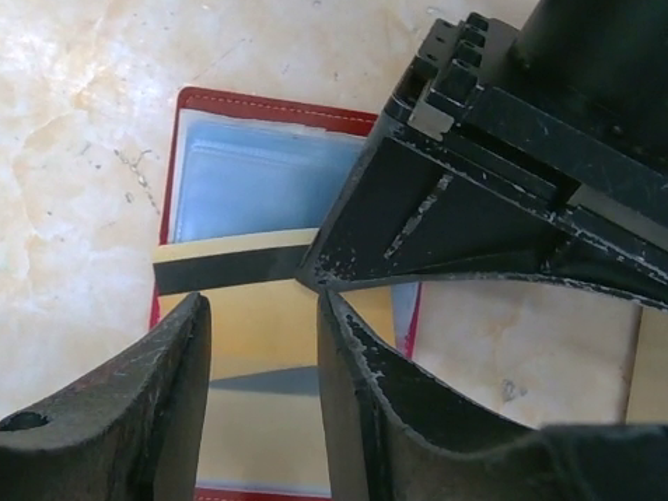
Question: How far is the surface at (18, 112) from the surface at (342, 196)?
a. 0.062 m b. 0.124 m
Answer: b

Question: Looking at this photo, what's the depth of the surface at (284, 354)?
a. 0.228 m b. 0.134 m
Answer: a

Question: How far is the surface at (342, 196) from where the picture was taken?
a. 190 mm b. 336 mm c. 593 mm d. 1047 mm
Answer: a

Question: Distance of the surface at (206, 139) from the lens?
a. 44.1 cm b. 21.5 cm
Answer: b

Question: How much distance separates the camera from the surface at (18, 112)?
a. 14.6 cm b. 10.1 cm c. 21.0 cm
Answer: c

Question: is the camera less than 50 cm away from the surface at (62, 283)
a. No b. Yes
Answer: b

